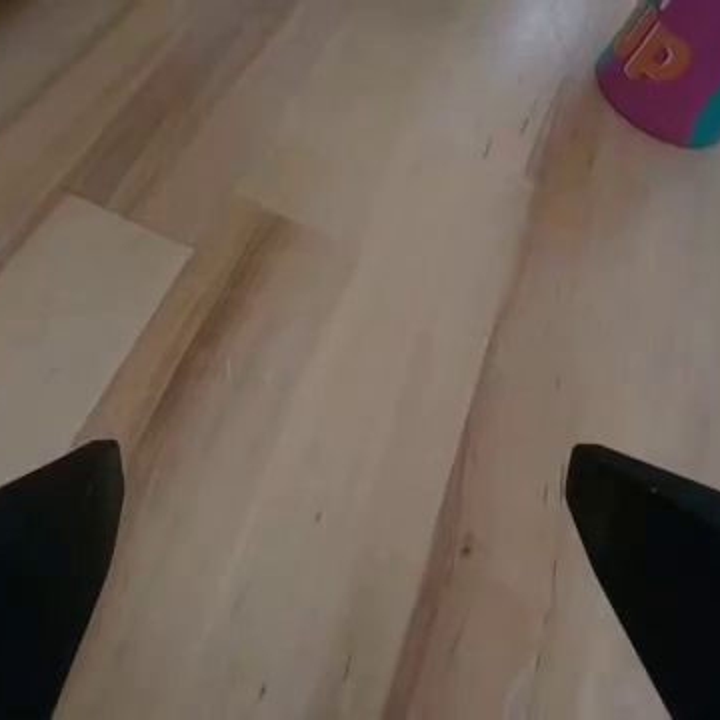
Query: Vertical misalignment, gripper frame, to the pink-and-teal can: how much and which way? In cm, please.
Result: 8.3 up
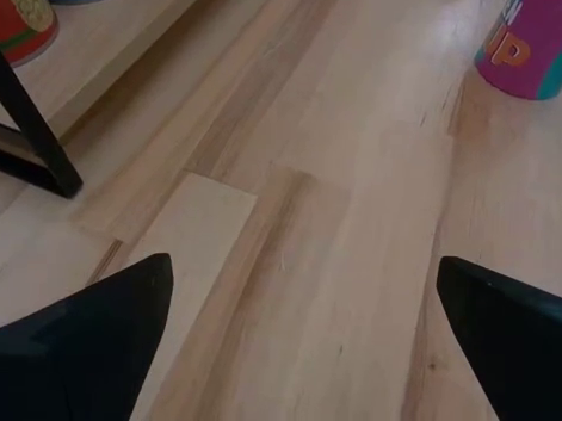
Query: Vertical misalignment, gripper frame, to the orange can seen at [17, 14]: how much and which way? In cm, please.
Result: 8.0 up
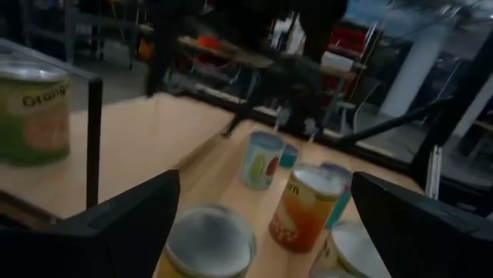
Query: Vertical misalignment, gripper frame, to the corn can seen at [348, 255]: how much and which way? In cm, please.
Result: 10.2 down
